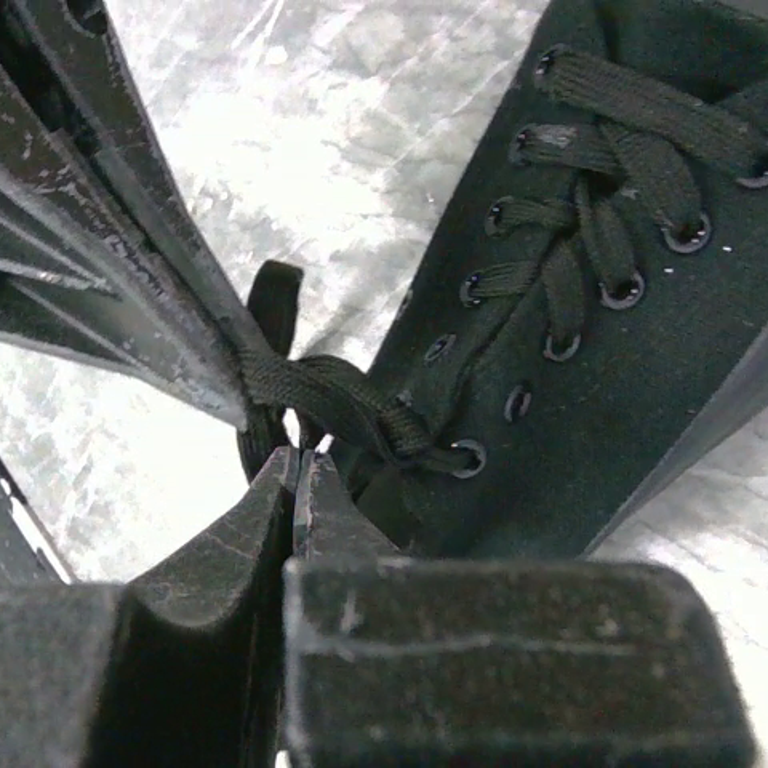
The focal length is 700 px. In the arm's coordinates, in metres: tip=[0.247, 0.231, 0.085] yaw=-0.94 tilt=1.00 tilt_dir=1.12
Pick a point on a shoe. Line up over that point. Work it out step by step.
Shoe: at (700, 191)
Spot straight below the gripper: (466, 436)
Offset right in the picture ≈ 0.069 m
Offset up in the picture ≈ 0.056 m
Picture right, in the arm's axes = (cos(yaw), sin(yaw)) = (cos(-0.94), sin(-0.94)) = (0.590, -0.808)
Picture up, in the arm's axes = (-sin(yaw), cos(yaw)) = (0.808, 0.590)
Move = offset right * picture right + offset up * picture up = 0.069 * (0.590, -0.808) + 0.056 * (0.808, 0.590) = (0.086, -0.023) m
Goal = tip + move = (0.247, 0.231) + (0.086, -0.023) = (0.333, 0.208) m
Distance to move = sqrt(0.086^2 + (-0.023)^2) = 0.089 m
Lined up before the move (within 0.02 m)? 0.089 >= 0.02, so no
